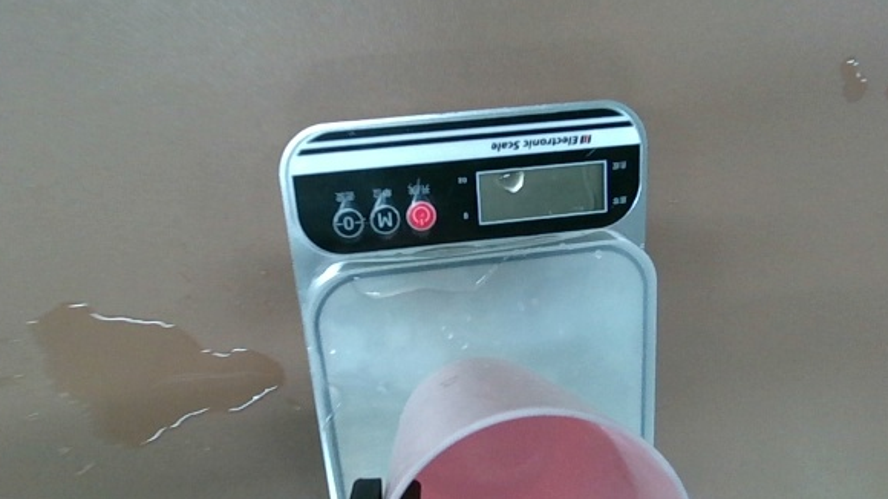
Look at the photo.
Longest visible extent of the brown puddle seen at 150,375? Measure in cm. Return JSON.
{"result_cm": 8.9}
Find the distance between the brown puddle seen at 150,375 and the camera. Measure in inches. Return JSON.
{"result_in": 10.5}
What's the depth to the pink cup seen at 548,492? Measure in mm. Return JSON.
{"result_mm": 214}
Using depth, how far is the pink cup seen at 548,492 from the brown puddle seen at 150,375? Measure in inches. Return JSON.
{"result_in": 7.0}
